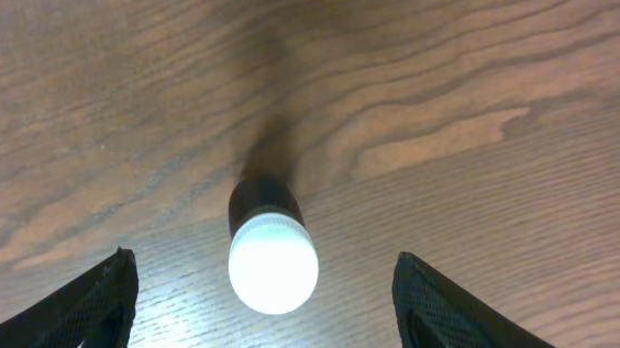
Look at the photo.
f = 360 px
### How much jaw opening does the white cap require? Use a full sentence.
In reality, the white cap is 3.0 cm wide.

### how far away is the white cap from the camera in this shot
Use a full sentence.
The white cap has a depth from the camera of 12.0 cm.

